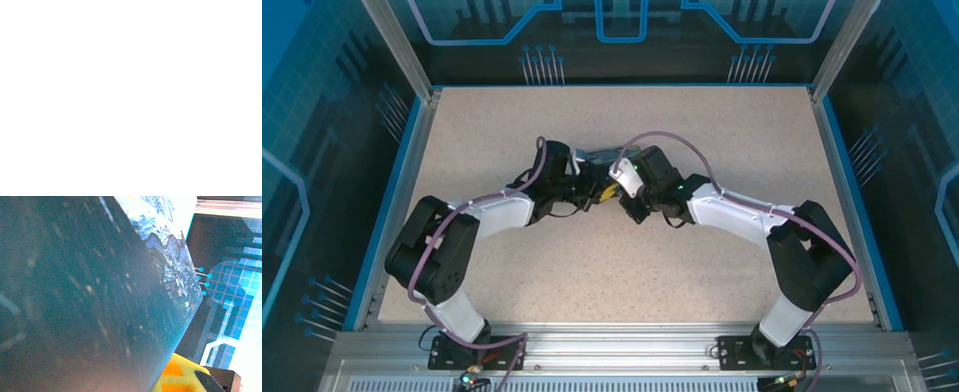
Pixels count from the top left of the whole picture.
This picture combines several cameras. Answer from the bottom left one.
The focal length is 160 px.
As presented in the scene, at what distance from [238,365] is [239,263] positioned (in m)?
0.388

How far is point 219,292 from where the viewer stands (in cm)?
62.9

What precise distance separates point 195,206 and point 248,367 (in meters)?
0.659

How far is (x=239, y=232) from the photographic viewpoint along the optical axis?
612 mm

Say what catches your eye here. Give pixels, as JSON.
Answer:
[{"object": "tin", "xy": [82, 298]}]

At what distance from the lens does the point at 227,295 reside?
619mm

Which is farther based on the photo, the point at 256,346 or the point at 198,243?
the point at 198,243

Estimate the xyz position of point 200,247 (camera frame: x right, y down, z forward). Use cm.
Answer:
(29.2, -19.8, 67.1)

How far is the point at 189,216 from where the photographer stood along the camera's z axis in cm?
58.9

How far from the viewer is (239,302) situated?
0.600 m

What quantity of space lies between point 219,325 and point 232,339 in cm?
6.5

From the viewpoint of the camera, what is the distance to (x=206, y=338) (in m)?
0.639

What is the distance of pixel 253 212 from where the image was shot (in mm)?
584

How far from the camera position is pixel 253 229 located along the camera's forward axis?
59.4cm

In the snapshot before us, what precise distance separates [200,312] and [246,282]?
0.202 meters

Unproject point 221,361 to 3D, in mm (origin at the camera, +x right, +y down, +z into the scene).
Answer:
(352, 265, 612)

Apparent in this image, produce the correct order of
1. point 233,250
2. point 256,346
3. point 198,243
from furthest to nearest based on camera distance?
point 198,243 > point 233,250 > point 256,346

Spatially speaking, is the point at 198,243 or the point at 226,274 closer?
the point at 226,274
